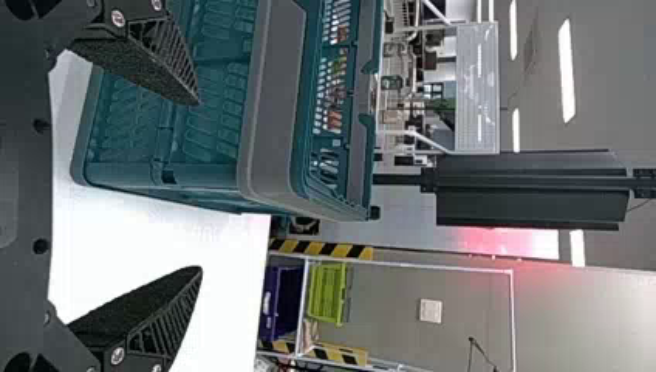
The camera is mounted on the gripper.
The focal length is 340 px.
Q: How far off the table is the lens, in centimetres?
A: Around 34.7 cm
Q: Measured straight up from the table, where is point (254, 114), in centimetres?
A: Around 20.0 cm
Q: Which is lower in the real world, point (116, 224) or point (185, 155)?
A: Point (116, 224)
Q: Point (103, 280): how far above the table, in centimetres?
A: Around 0.0 cm
